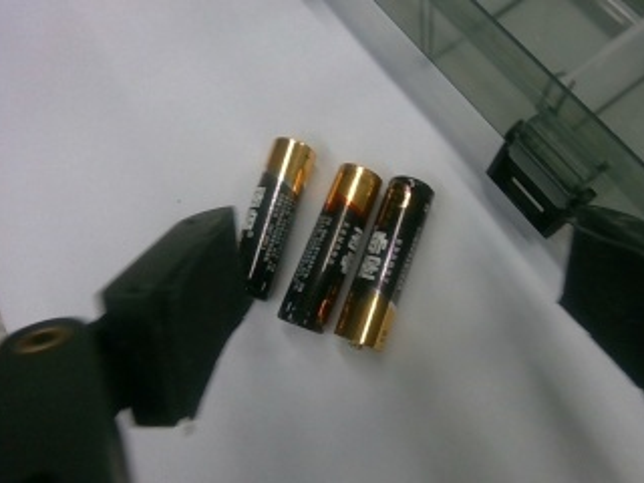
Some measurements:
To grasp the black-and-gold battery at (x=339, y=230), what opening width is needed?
0.013m

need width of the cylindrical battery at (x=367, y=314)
0.013m

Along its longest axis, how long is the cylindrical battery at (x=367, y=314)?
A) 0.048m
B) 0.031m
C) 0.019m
A

